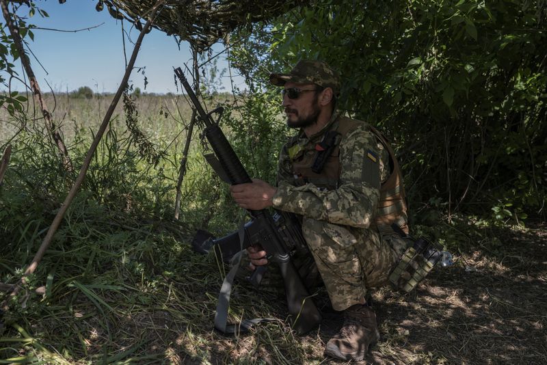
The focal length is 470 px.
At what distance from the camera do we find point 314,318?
104 inches

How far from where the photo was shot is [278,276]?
2.96 metres

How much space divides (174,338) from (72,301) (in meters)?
0.56

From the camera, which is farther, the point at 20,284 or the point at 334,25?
the point at 334,25

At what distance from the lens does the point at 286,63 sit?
4.26m

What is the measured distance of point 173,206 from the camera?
384 cm

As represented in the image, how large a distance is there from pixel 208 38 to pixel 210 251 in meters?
1.50

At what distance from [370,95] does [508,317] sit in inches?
74.0

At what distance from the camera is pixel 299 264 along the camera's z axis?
116 inches

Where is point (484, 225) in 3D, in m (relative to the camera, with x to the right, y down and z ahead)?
(2.00, 0.41, 4.41)

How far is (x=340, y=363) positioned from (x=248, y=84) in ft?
7.70

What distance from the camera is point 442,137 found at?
4.41 m

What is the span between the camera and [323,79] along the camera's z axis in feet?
9.30

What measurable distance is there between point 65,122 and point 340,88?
172 inches

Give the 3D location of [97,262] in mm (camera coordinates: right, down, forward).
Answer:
(-1004, 458, 2656)

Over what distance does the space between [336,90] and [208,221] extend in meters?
1.47

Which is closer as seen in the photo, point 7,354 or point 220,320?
point 7,354

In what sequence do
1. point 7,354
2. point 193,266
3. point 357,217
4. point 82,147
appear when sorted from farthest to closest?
1. point 82,147
2. point 193,266
3. point 357,217
4. point 7,354

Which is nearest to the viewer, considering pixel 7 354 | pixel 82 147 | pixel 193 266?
pixel 7 354

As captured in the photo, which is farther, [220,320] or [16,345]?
[220,320]

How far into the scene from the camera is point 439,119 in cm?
417

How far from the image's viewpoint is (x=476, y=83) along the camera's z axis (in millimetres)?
3617

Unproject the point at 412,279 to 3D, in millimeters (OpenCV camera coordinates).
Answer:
(841, 585, 2816)
